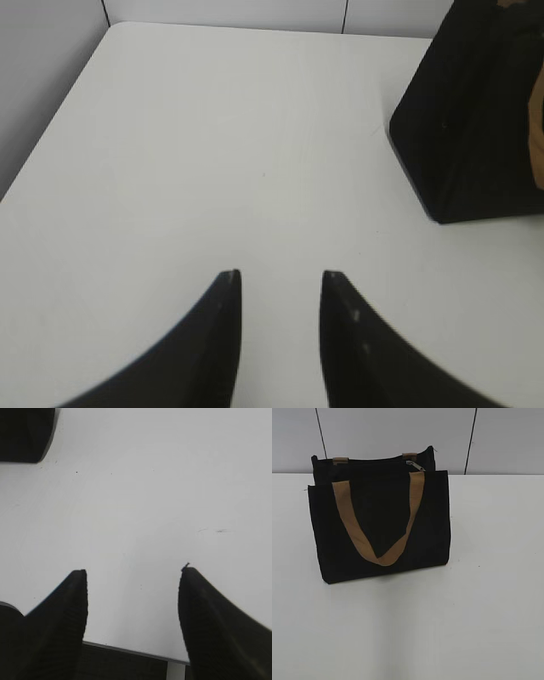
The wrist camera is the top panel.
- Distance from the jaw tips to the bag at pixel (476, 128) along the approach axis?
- about 10.5 inches
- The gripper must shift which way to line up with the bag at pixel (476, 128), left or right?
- right
